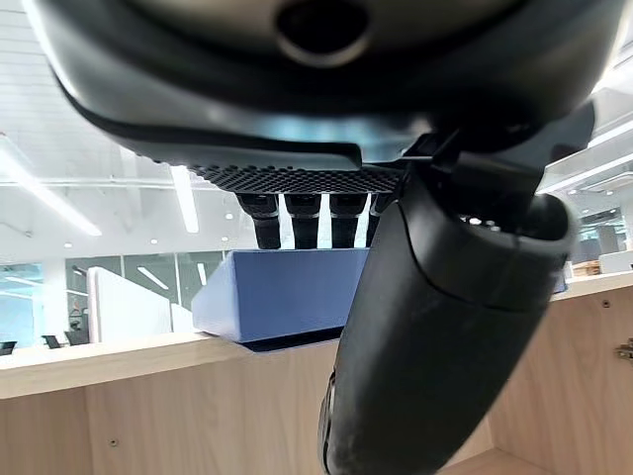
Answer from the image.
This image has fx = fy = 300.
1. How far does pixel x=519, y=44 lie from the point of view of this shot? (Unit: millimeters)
Roughly 42 mm.
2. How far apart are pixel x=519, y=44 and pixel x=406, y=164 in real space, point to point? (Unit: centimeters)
Roughly 3.0 cm.
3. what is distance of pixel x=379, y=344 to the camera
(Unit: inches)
Roughly 2.7 in.
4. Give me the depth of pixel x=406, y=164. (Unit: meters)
Roughly 0.069 m.
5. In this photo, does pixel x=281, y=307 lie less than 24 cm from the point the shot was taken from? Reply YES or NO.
YES.
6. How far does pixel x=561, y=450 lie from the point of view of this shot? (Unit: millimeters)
Roughly 463 mm.
